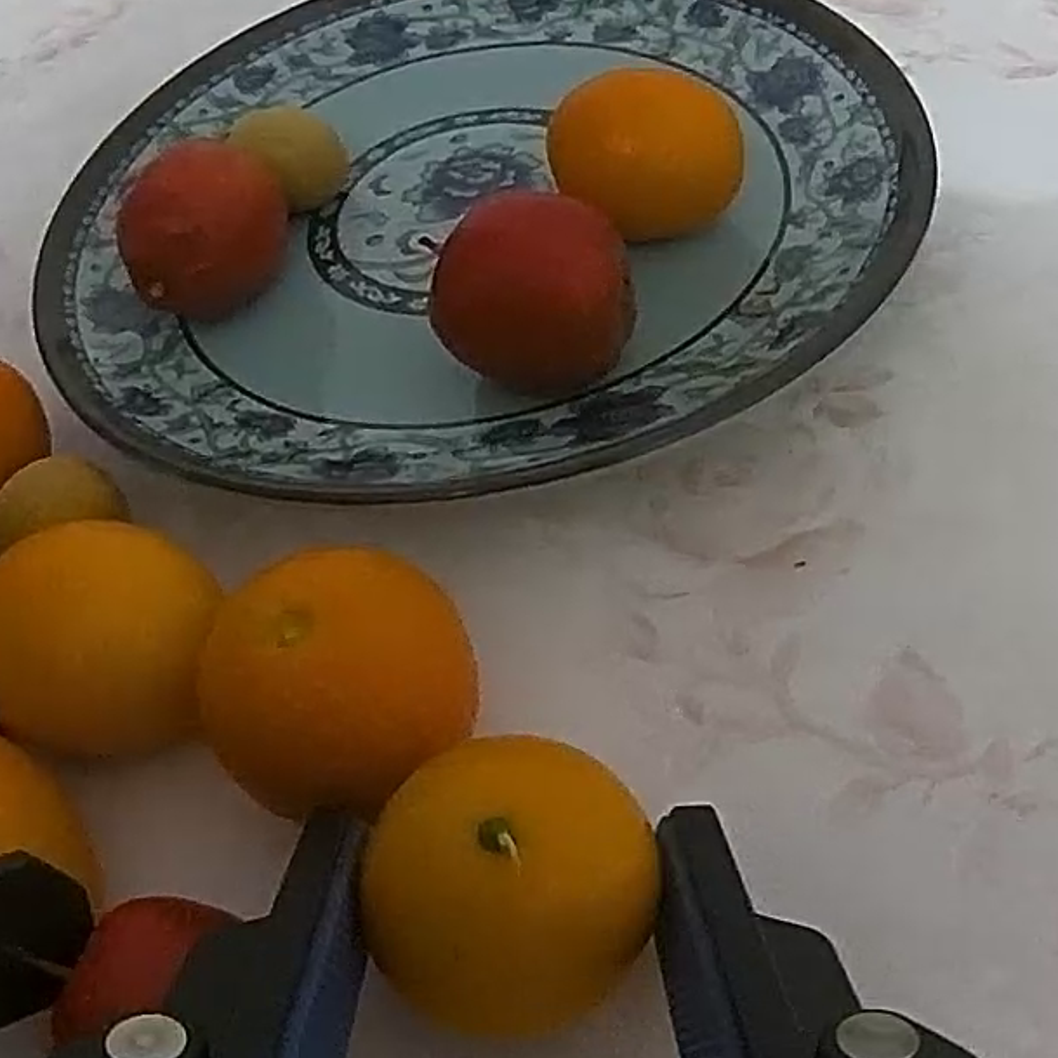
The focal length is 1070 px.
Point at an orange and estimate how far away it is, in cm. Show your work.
Pixel: (511, 874)
Edges: (394, 794), (620, 974)
Apparent size = sqrt((620 - 394)**2 + (974 - 794)**2) = 289 px
True size ~ 2.9 cm
Distance from the camera = focal length * true size / apparent size = 1070 * 2.9 / 289 = 10.7 cm
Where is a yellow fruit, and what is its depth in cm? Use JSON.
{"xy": [85, 624], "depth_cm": 13.2}
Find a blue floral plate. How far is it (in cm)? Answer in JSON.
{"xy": [318, 396], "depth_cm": 17.8}
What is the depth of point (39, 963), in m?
0.11
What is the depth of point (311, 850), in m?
0.11
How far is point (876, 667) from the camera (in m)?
0.14
